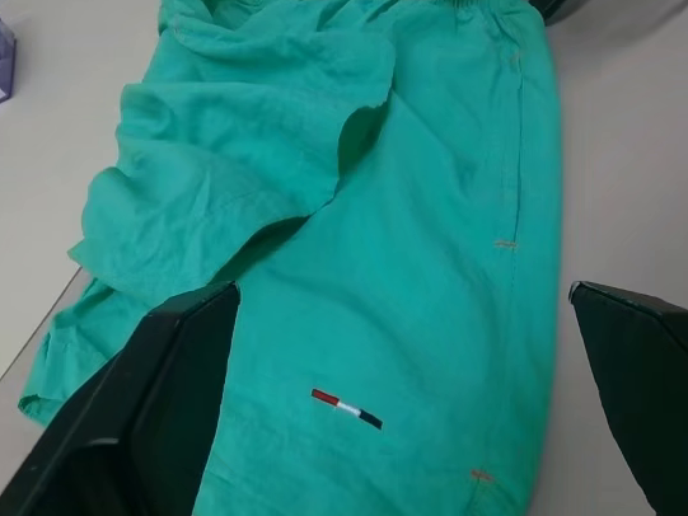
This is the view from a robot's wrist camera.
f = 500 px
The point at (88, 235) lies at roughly 28.8 cm from the camera.
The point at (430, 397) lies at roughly 20.9 cm from the camera.
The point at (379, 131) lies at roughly 29.9 cm from the camera.
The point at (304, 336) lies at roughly 24.0 cm from the camera.
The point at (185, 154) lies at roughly 29.4 cm from the camera.
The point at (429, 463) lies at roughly 19.6 cm from the camera.
